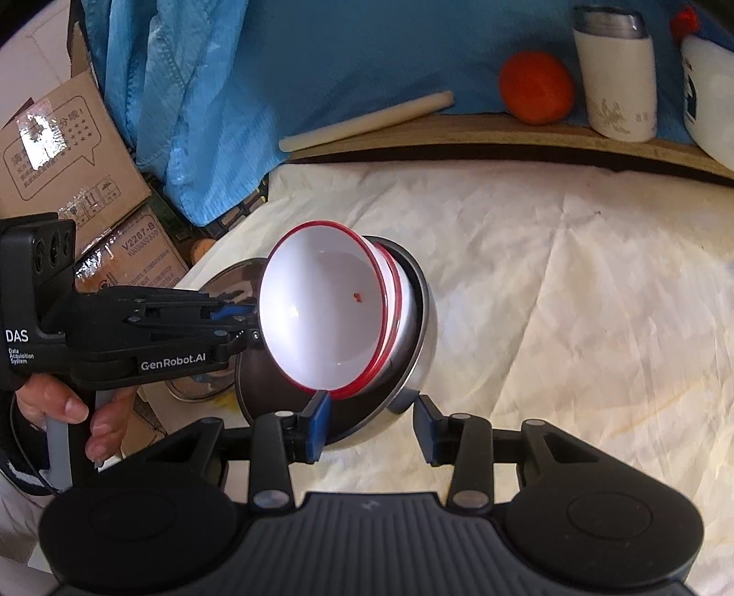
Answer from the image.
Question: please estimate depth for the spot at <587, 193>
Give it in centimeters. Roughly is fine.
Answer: That's 25 cm.

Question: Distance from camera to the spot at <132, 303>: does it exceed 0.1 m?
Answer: yes

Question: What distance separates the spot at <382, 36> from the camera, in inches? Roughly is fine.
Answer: Maybe 11 in.

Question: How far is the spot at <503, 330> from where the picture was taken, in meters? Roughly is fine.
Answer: I'd say 0.22 m.

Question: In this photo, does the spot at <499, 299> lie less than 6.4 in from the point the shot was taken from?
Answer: no

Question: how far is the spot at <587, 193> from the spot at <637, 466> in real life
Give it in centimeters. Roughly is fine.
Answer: That's roughly 24 cm.

